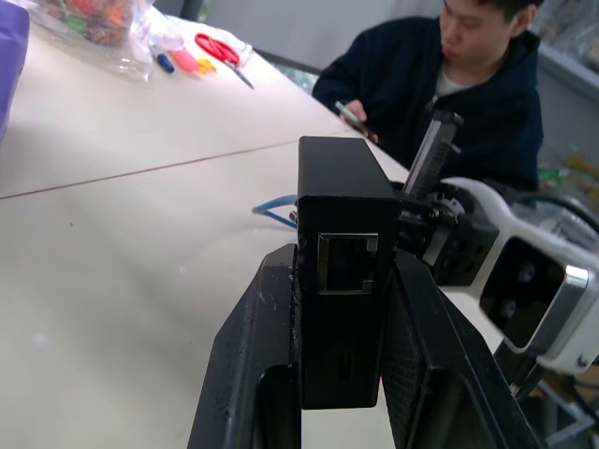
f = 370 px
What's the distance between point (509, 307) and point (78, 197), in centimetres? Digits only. 27.5
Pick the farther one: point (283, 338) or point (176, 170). point (176, 170)
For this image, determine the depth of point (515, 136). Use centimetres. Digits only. 80.6
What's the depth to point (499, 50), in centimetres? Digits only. 78.2
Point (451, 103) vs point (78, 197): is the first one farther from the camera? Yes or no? yes
